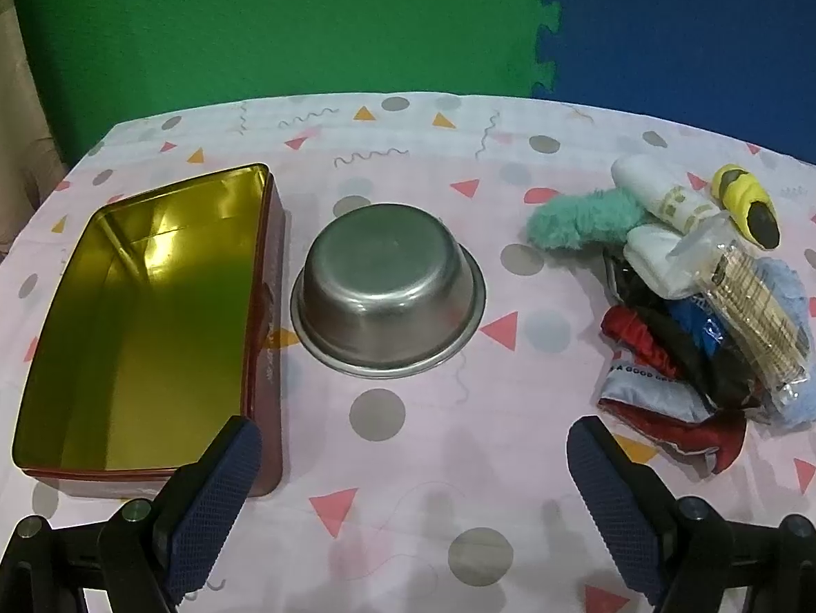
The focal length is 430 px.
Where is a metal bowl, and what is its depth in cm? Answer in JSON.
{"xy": [388, 294], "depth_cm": 23.3}
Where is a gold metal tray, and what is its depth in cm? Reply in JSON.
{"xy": [166, 307], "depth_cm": 28.2}
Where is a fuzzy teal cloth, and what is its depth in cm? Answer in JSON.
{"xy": [603, 216], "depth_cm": 25.9}
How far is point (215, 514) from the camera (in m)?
0.079
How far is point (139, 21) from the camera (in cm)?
39.7
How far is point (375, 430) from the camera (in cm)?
22.6
